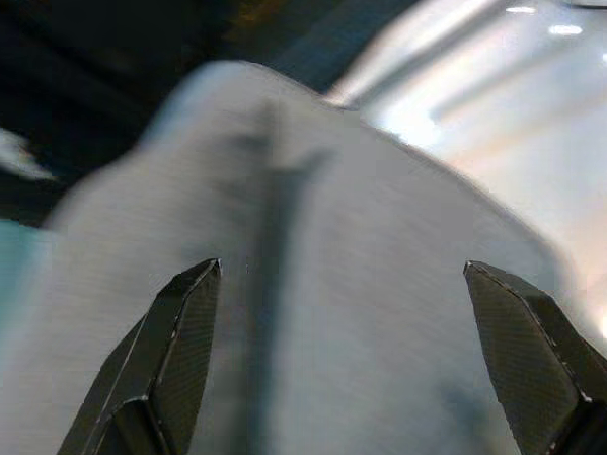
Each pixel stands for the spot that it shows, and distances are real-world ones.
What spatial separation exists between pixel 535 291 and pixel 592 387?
0.98 inches

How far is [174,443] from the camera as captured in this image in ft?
0.25

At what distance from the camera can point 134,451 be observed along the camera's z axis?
69 mm

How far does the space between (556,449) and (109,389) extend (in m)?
0.08

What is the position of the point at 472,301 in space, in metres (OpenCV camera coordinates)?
(0.045, 0.020, 0.109)

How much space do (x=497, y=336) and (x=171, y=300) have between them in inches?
2.95

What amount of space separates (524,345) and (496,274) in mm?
20

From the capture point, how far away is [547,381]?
0.07m

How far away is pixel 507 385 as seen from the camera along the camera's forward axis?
0.09 m

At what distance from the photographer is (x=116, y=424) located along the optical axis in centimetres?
6.6

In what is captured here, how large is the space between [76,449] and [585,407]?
0.269ft

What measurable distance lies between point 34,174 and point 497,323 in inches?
17.88

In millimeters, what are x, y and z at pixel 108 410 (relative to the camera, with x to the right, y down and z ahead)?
(-31, 30, 67)

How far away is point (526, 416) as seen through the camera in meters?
0.08

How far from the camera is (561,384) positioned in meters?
0.07

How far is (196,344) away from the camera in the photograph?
8.8 cm

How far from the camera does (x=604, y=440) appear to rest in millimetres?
67

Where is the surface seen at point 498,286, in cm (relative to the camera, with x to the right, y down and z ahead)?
(4.6, 1.4, 9.5)
